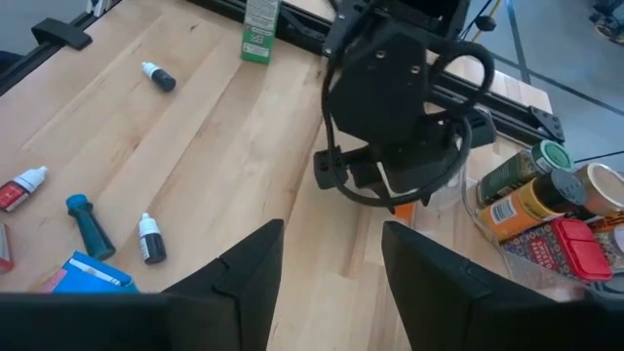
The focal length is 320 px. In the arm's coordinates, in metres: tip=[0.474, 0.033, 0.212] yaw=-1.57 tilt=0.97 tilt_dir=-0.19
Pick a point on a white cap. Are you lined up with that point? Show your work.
White cap: at (29, 179)
Where the gripper would land if lowered straight down: (257, 326)
Offset right in the picture ~ -0.220 m
Offset up in the picture ~ 0.108 m
Picture right, in the arm's axes = (cos(yaw), sin(yaw)) = (cos(-1.57), sin(-1.57)) = (0.001, -1.000)
Picture up, in the arm's axes = (-sin(yaw), cos(yaw)) = (1.000, 0.001)
Move = offset right * picture right + offset up * picture up = -0.220 * (0.001, -1.000) + 0.108 * (1.000, 0.001) = (0.108, 0.220) m
Goal = tip + move = (0.474, 0.033) + (0.108, 0.220) = (0.582, 0.253) m
Distance to move = sqrt(0.108**2 + 0.220**2) = 0.245 m
Lined up (within 0.02 m)? 0.245 >= 0.02, so no
